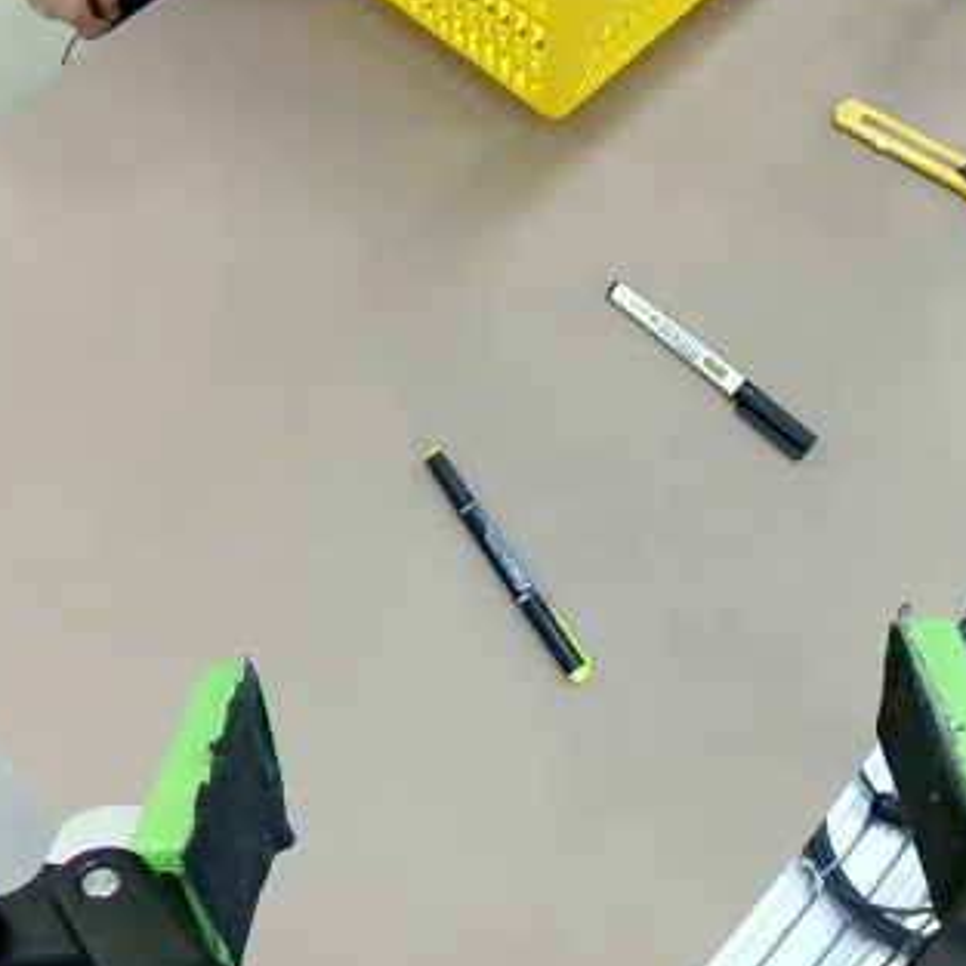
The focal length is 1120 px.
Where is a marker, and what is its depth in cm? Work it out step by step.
Location: (763, 412)
Endpoints: (616, 285), (808, 450)
Size in pixels = √((808 − 616)² + (450 − 285)²) = 253 px
Physical size ≈ 13.5 cm
Depth = focal length × physical size ÷ size in pixels = 1120 × 13.5 ÷ 253 = 59.8 cm
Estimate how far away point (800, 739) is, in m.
0.506
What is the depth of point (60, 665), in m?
0.489
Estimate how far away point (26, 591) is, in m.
0.502
